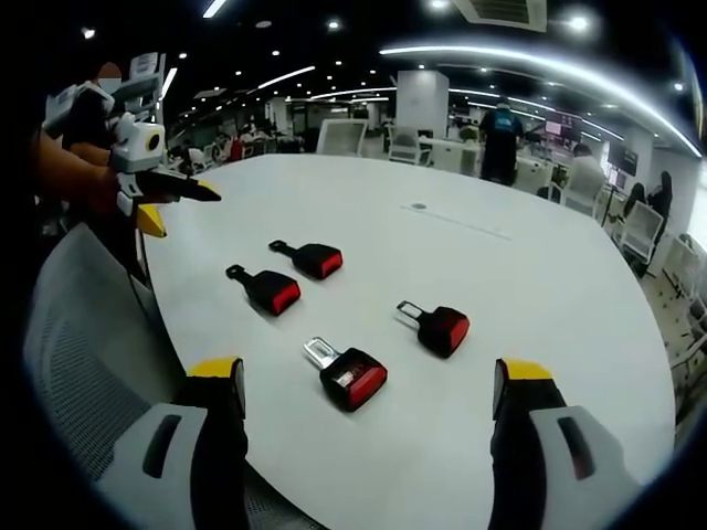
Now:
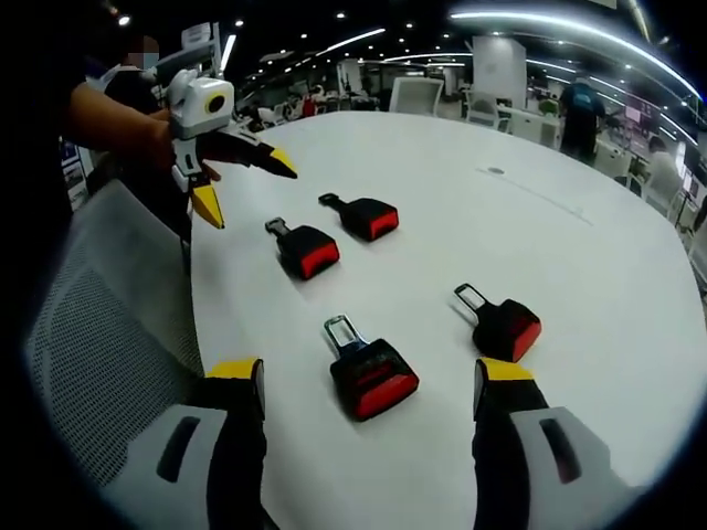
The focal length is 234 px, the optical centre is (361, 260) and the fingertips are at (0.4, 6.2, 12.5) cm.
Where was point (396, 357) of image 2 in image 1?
[367, 357]
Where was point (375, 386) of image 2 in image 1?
[357, 381]
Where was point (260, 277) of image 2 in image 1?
[234, 318]
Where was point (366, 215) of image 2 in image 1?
[316, 258]
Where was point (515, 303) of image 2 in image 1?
[445, 308]
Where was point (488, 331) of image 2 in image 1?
[428, 330]
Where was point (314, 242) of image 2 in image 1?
[279, 283]
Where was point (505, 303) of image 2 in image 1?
[437, 309]
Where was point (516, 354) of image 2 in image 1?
[453, 345]
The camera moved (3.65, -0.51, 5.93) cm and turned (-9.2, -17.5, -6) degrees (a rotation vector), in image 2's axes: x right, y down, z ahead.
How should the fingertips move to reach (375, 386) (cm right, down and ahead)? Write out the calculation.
Same point in image 1: (357, 381)
Lens distortion: small
Corrected for the turn = (357, 381) rotated by (9.2, 17.5, 6) degrees = (418, 342)
Parallax in y = 342 − 386 = -44 px
Pixels from centre = 342 − 260 = 82 px
Depth = (focal length × move down − pixels from centre × move ahead) ÷ parallax = (234 × (-0.51) − 82 × 5.93) ÷ (-44) = (-119.34 − 486.26) ÷ (-44) = -605.6 ÷ (-44) = 13.8 cm
Right of the camera ≈ 0.9 cm
Down from the camera ≈ 8.3 cm
From the fingertips = (right, down, depth) − fingertips = (0.9, 8.3, 13.8) − (0.4, 6.2, 12.5) = (0.5, 2.1, 1.3) cm
If I closed now, would that point be between the fingertips? no
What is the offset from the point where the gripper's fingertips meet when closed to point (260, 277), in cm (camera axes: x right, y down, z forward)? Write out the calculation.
Same point in image 1: (234, 318)
Lens distortion: too large to triangulate
Estimated depth ≈ 26.0 cm
Right of the camera ≈ -12.1 cm
Down from the camera ≈ 2.1 cm
From the fingertips = (right, down, depth) − fingertips = (-12.1, 2.1, 26.0) − (0.4, 6.2, 12.5) = (-12.5, -4.1, 13.5) cm
If I closed now, would that point be between the fingertips? no
